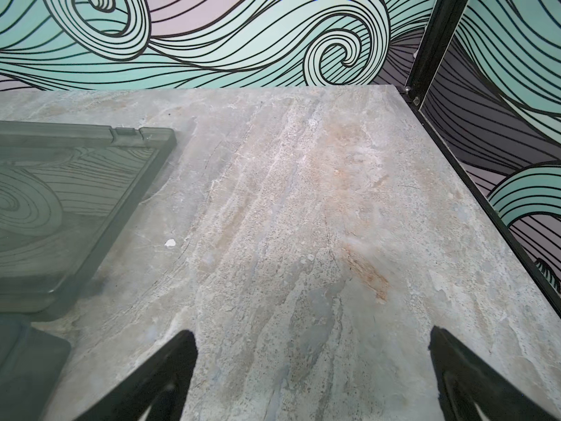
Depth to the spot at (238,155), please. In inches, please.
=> 11.2 inches
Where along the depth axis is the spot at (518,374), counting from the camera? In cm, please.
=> 14.7 centimeters
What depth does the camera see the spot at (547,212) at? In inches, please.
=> 9.0 inches
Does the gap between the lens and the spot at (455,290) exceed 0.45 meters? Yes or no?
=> no
